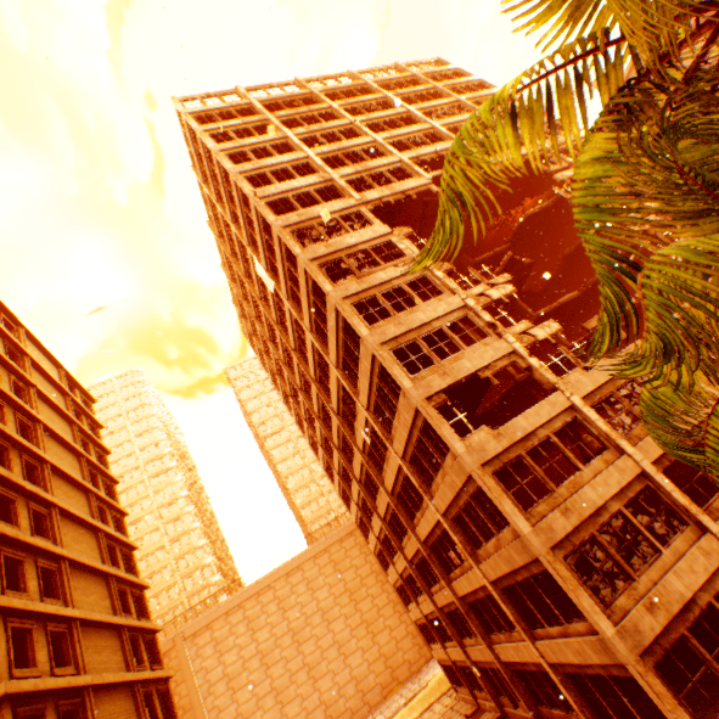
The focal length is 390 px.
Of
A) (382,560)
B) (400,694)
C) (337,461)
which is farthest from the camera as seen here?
(400,694)

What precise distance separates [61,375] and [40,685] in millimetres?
24449

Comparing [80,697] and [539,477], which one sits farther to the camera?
[80,697]

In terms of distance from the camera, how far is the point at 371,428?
2049 cm

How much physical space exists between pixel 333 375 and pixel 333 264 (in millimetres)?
6016

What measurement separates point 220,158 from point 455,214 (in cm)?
2346

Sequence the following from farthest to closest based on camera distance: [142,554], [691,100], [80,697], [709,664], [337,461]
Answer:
[142,554] → [337,461] → [80,697] → [709,664] → [691,100]

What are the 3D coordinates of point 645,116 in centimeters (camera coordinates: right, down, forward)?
(337, -286, 459)

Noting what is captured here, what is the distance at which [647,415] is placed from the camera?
3.80m

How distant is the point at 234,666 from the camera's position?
44.1 meters

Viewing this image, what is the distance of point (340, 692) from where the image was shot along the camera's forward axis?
42.8 meters

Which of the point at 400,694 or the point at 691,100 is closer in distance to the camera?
the point at 691,100

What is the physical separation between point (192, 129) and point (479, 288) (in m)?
23.8

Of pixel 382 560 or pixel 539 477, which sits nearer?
pixel 539 477

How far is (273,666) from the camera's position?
44120 millimetres

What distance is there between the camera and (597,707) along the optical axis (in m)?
12.6

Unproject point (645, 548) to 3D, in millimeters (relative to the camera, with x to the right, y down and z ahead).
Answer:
(11218, 7406, 14740)

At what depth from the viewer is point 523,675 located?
16222 mm

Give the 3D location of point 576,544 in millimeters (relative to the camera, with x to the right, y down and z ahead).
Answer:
(6460, 5521, 11262)

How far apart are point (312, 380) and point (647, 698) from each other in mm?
21435

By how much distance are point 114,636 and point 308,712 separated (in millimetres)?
32318

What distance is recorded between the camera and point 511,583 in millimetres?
13596

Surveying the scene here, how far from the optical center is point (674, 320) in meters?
1.85
